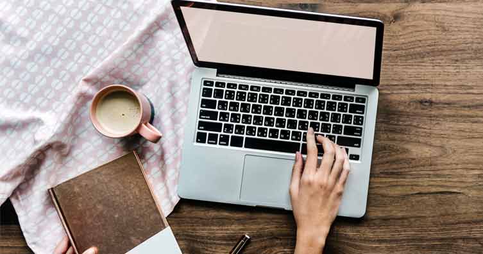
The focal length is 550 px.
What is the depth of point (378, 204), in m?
0.920
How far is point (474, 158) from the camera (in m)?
0.918
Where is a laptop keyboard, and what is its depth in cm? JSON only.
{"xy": [278, 118], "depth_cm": 89.5}
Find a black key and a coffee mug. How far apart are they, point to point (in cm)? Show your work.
Black key: pixel (272, 145), depth ≈ 89.6 cm
Coffee mug: pixel (122, 113), depth ≈ 88.6 cm
Difference across the image ≈ 24.8 cm
Depth difference = 89.6 − 88.6 = 1.0 cm
Distance = √(difference across the image² + depth difference²) = √(24.8² + 1.0²) = 24.8 cm
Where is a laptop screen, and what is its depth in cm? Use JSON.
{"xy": [282, 43], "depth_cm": 81.3}
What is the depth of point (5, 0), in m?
0.943
